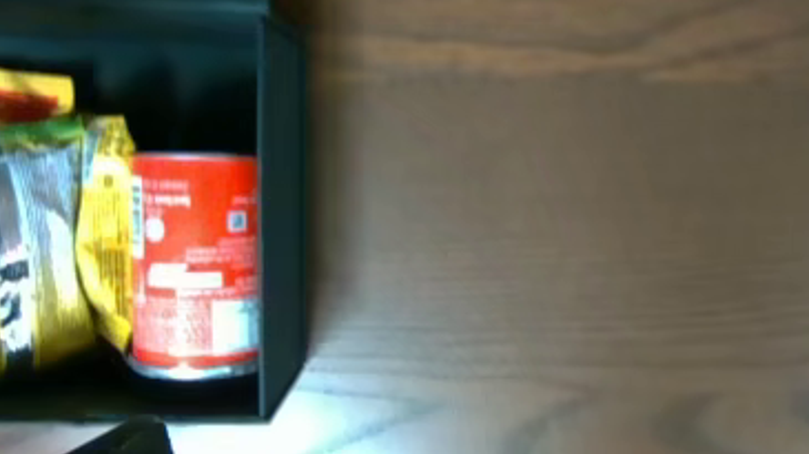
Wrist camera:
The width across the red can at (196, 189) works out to 5 cm.
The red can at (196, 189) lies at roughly 32 cm from the camera.
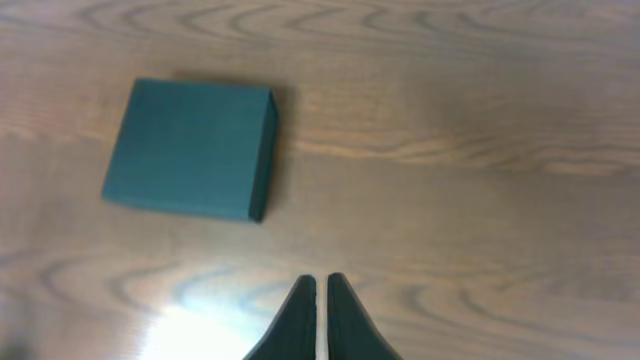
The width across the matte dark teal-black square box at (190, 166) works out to 21 cm.
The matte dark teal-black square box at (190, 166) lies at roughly 43 cm from the camera.
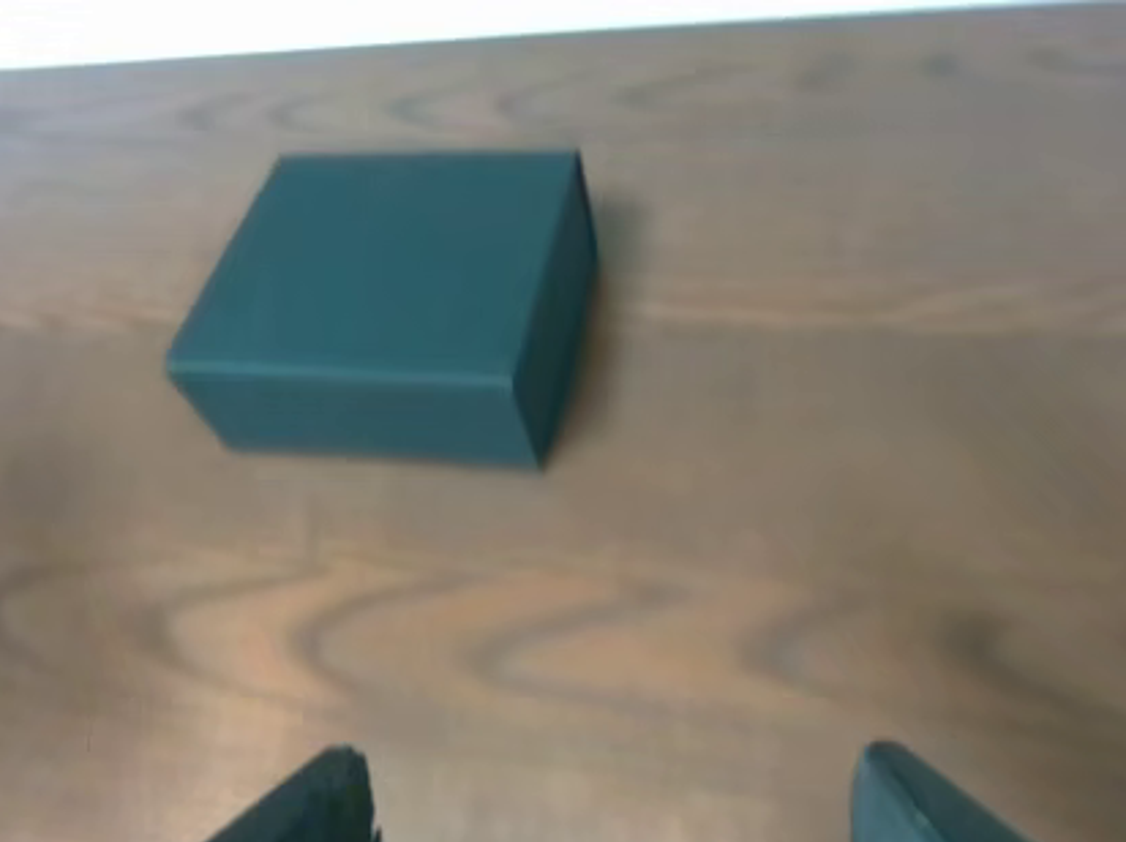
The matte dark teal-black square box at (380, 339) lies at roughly 46 cm from the camera.
